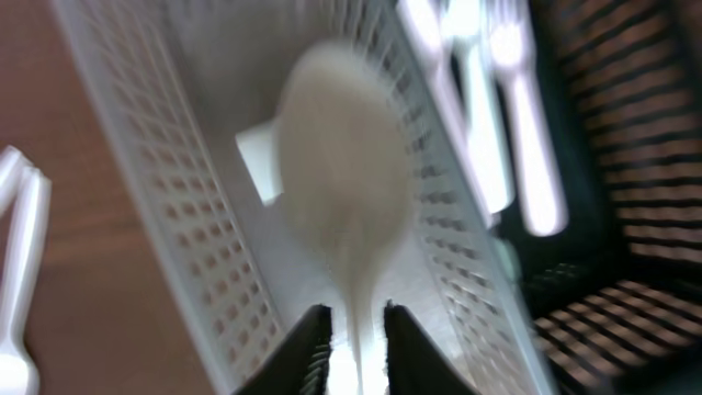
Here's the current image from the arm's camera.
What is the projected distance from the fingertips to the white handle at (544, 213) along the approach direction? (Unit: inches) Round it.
5 inches
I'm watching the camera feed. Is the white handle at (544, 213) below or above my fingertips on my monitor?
above
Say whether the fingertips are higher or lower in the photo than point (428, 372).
higher
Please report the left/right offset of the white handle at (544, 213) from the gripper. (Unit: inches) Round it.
right: 5 inches
